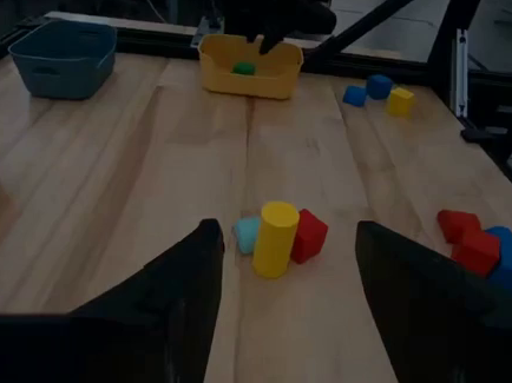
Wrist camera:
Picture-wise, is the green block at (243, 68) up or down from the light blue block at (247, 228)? Up
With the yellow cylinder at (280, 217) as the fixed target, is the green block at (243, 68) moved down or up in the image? Down
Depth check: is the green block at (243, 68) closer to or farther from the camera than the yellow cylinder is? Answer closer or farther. Farther
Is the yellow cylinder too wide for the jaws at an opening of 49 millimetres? No
